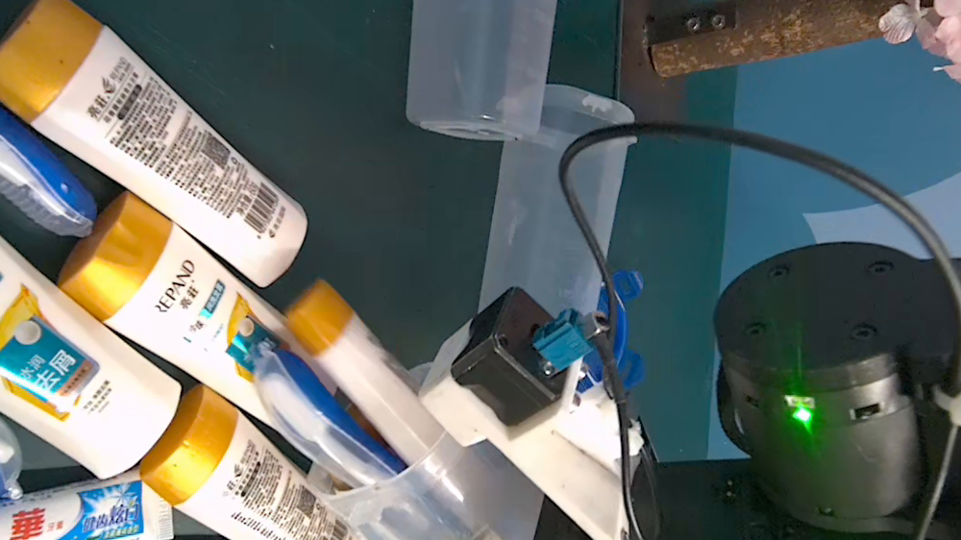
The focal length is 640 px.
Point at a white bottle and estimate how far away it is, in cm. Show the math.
Pixel: (61, 69)
Opposite edges: (122, 183), (184, 101)
Size in pixels = √((184 − 122)² + (183 − 101)²) = 103 px
Real size ≈ 3.5 cm
Distance = focal length × real size / size in pixels = 640 × 3.5 / 103 = 21.7 cm
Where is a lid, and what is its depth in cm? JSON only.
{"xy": [107, 270], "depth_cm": 21.8}
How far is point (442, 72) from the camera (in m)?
0.322
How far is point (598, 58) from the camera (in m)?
0.508
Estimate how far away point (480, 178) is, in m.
0.402
